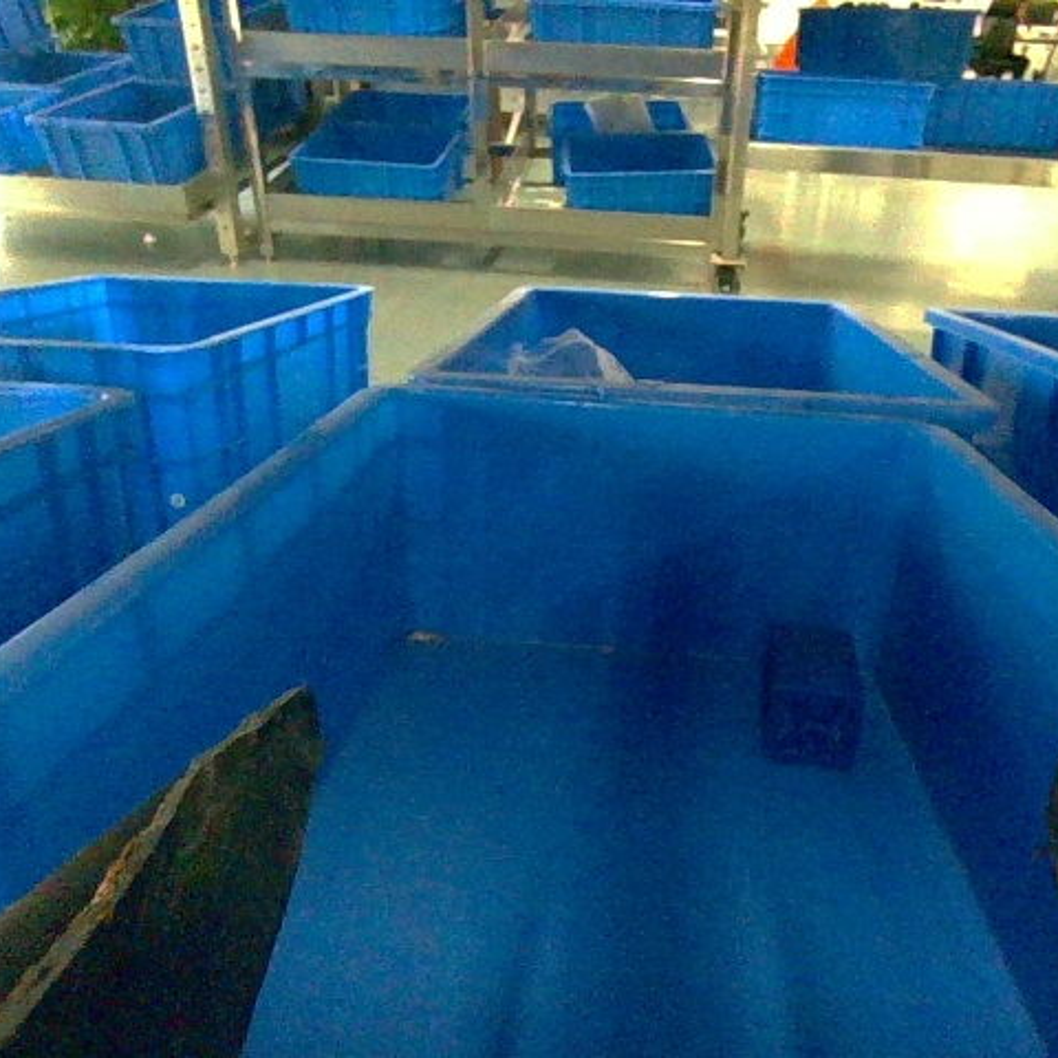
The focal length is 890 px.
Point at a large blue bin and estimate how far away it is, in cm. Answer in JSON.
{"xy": [719, 369], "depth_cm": 95.8}
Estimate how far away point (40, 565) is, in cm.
41.3
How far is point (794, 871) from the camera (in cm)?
38.3
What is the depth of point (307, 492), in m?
0.38
